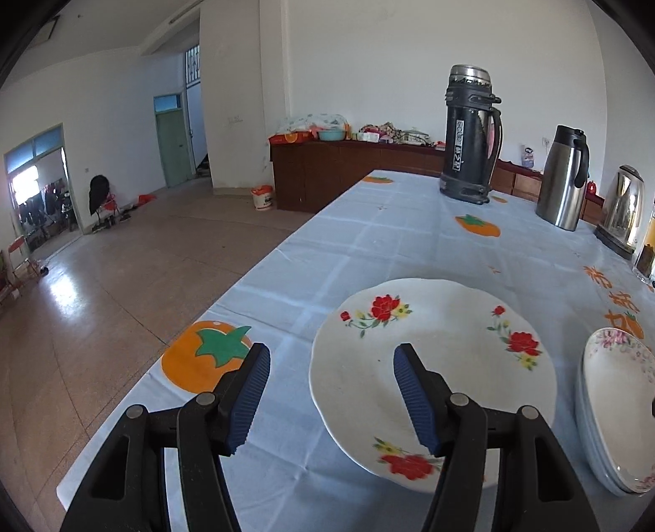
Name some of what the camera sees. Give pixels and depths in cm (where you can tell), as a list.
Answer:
- steel jug (564, 177)
- black thermos (470, 136): 44.8 cm
- kettle (625, 211)

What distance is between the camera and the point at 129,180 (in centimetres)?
365.9

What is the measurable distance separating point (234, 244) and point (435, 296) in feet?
7.19

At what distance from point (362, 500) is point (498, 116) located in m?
0.66

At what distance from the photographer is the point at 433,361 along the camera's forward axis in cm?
17.4

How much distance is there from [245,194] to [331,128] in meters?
1.66

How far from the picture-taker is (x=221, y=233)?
2415 millimetres

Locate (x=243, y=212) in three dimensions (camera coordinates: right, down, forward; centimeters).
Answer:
(-98.2, -63.8, 287.3)

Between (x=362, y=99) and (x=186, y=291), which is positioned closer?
(x=186, y=291)

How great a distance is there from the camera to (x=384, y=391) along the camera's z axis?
0.15 metres

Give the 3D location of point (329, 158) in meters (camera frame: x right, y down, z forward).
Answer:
(0.016, -1.027, 2.316)

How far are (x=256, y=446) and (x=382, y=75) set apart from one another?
285.0 centimetres

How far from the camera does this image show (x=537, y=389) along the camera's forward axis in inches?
4.60

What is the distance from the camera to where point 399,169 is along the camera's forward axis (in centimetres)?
209.8

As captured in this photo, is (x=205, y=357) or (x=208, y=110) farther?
(x=208, y=110)

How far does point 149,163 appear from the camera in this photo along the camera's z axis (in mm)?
4059

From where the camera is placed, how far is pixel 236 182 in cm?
343.2

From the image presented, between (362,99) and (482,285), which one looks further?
(362,99)
